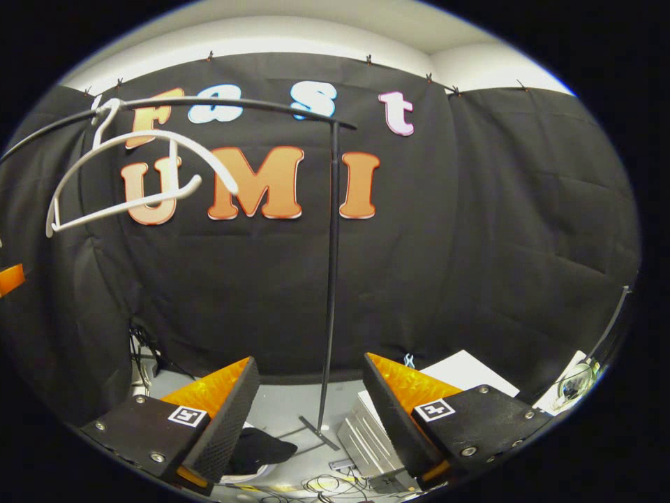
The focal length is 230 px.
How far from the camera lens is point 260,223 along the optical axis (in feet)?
2.817

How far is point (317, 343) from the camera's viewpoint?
110.8 centimetres

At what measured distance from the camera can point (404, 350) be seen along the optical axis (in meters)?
1.270

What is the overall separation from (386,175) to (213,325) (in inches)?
46.11

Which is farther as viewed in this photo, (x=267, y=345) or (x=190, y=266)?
(x=267, y=345)

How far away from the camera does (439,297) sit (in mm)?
1191

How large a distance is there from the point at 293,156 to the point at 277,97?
34.2cm

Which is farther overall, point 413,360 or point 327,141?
point 413,360

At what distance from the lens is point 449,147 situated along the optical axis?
94.5cm

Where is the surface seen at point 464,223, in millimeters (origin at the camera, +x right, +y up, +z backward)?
(712, 171, -1059)

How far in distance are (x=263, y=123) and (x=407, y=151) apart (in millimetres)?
655

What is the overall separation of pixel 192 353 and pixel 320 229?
1103 mm

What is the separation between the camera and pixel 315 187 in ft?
2.846

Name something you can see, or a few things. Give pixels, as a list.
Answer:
- dark garment (260,447)
- white ribbed box (368,440)
- bare hanger (135,175)

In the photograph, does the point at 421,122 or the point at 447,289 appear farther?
the point at 447,289

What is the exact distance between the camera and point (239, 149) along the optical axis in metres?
0.741

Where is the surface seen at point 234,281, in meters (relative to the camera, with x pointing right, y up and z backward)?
(-0.444, -0.150, -0.904)

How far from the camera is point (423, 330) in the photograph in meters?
1.244
